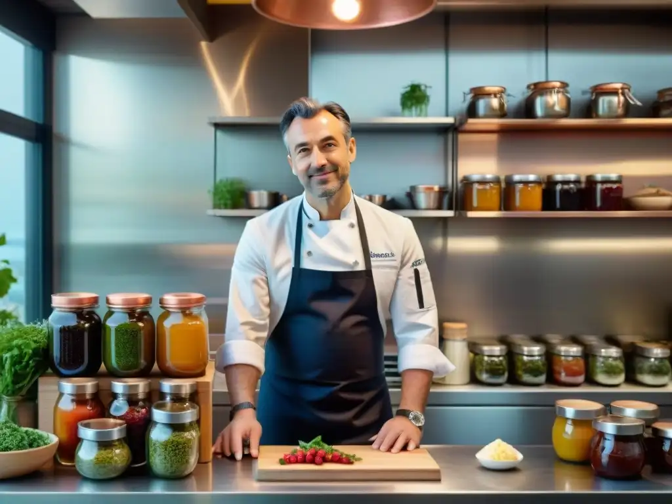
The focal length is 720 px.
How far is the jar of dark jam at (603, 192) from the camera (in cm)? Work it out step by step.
Edge pixels: (584, 192), (623, 192)
Real span ≈ 19.7 cm
Apparent span = 623 − 584 = 39 px
Distance from the camera = focal length × real span / apparent span = 720 × 19.7 / 39 = 363.7 cm
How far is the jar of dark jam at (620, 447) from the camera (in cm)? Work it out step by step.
Edge pixels: (616, 415), (616, 479)
Real span ≈ 14.5 cm
Apparent span = 479 − 415 = 64 px
Distance from the camera = focal length × real span / apparent span = 720 × 14.5 / 64 = 163.1 cm
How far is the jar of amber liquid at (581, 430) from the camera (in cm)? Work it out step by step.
Edge pixels: (578, 399), (578, 462)
Real span ≈ 15.6 cm
Apparent span = 462 − 399 = 63 px
Distance from the camera = focal length × real span / apparent span = 720 × 15.6 / 63 = 178.3 cm
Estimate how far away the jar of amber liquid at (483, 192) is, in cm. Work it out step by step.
Edge pixels: (462, 192), (501, 192)
Real span ≈ 19.8 cm
Apparent span = 501 − 462 = 39 px
Distance from the camera = focal length × real span / apparent span = 720 × 19.8 / 39 = 365.5 cm
